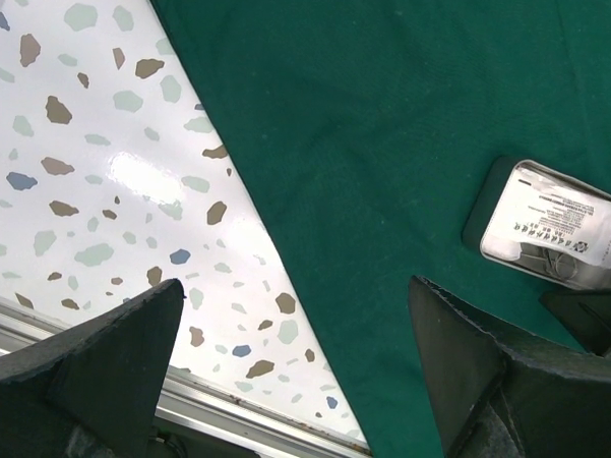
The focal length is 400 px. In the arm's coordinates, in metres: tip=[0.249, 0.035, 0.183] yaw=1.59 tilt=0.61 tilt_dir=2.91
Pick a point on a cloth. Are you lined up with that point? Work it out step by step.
Cloth: pixel (364, 94)
Spot straight below the gripper: (266, 195)
Error right in the picture ≈ 0.076 m
Error up in the picture ≈ 0.077 m
Picture right, in the arm's axes = (cos(yaw), sin(yaw)) = (cos(1.59), sin(1.59)) = (-0.019, 1.000)
Picture up, in the arm's axes = (-sin(yaw), cos(yaw)) = (-1.000, -0.019)
Move = error right × picture right + error up × picture up = 0.076 × (-0.019, 1.000) + 0.077 × (-1.000, -0.019) = (-0.078, 0.075) m
Goal = tip + move = (0.249, 0.035) + (-0.078, 0.075) = (0.171, 0.110) m
Length of the move = √((-0.078)² + 0.075²) = 0.108 m
Lined up (within 0.02 m)? 0.108 ≥ 0.02, so no
